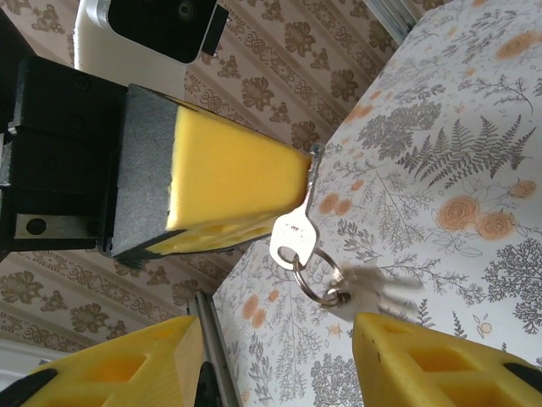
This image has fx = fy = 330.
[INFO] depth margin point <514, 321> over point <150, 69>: 9.1 cm
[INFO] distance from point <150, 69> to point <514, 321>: 28.1 cm
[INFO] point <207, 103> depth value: 64.3 cm
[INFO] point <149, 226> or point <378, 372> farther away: Point <149, 226>
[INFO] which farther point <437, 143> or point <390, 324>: Point <437, 143>
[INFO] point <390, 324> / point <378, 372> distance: 1.3 cm
